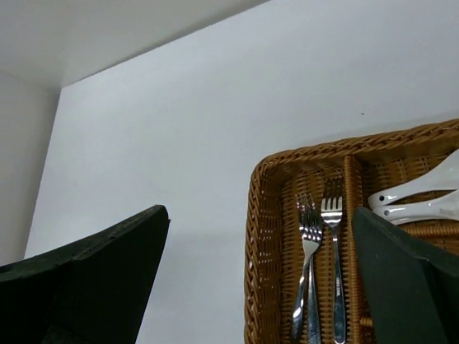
(1) Which way should the end effector shift to line up with the wicker tray at x=374, y=163, left or right?
Solution: Right, I think.
(2) If the hand keeps moving straight where it points, how far until the fingertips are level with the wicker tray at x=374, y=163 (centimeters)?
Solution: 17.6 cm ahead.
